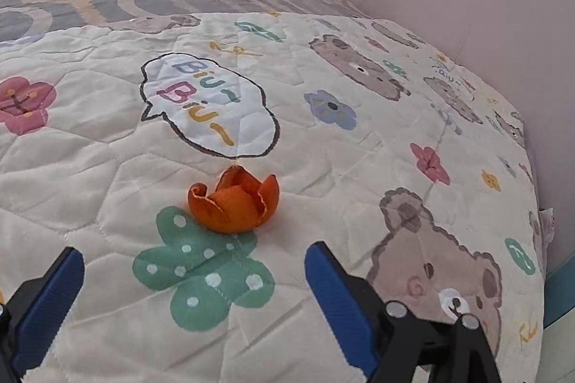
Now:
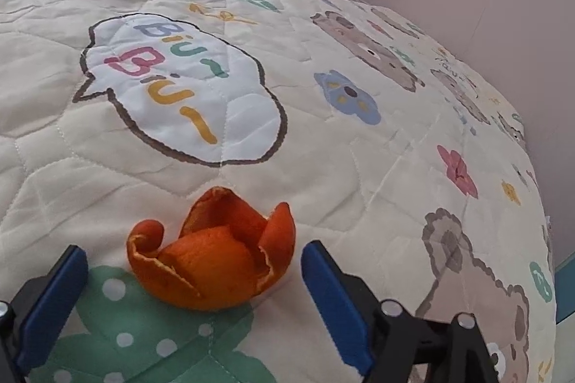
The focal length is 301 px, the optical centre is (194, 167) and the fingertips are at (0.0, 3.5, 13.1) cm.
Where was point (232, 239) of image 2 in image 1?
[243, 191]
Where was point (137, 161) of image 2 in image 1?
[186, 156]
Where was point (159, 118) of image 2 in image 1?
[197, 130]
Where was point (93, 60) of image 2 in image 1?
[149, 92]
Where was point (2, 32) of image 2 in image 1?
[78, 69]
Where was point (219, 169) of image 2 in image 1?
[235, 160]
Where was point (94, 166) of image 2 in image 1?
[161, 159]
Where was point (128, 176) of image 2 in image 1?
[181, 164]
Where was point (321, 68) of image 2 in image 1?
[310, 89]
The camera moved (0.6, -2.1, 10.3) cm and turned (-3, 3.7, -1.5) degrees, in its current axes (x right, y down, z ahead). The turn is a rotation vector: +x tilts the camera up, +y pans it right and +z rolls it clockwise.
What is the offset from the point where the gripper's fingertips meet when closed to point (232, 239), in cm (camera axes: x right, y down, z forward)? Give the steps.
Match in image 1: (243, 191)
Lens distortion: small
Without the rotation = (243, 191) rotated by (3, -3.7, 1.5) degrees = (223, 176)
Shift in y = 176 - 239 = -63 px
Pixels from centre = 176 - 167 = 9 px
Depth = (focal length * move down - pixels from centre * move ahead) / shift = (301 * (-2.1) - 9 * 10.3) / (-63) = (-632.1 - 92.7) / (-63) = -724.8 / (-63) = 11.5 cm
Right of the camera = (x - centre x) * depth / focal length = (232 - 194) * 11.5 / 301 = 1.5 cm
Down from the camera = (y - centre y) * depth / focal length = (239 - 167) * 11.5 / 301 = 2.8 cm
Offset = (right, down, depth) - fingertips = (1.5, 2.8, 11.5) - (0.0, 3.5, 13.1) = (1.5, -0.7, -1.6) cm
Between the fingers? maybe
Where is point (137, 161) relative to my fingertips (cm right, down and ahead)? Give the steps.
Match in image 1: (186, 156)
Lens distortion: small
Without the rotation = (186, 156) rotated by (3, -3.7, 1.5) degrees = (167, 140)
Shift in x = 167 - 137 = 30 px
Pixels from centre = 167 - 194 = -27 px
Depth = (focal length * move right - pixels from centre * move ahead) / shift = (301 * 0.6 - (-27) * 10.3) / 30 = (180.6 - (-278.1)) / 30 = 458.7 / 30 = 15.3 cm
Right of the camera = (x - centre x) * depth / focal length = (137 - 194) * 15.3 / 301 = -2.9 cm
Down from the camera = (y - centre y) * depth / focal length = (161 - 167) * 15.3 / 301 = -0.3 cm
Offset = (right, down, depth) - fingertips = (-2.9, -0.3, 15.3) - (0.0, 3.5, 13.1) = (-2.9, -3.8, 2.2) cm
Between the fingers? no
